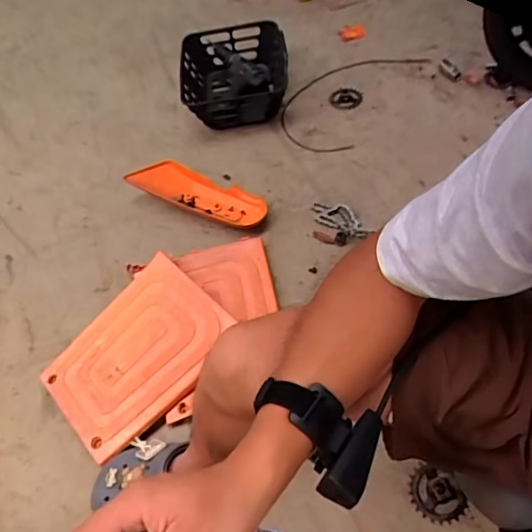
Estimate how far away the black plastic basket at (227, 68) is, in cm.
141.9
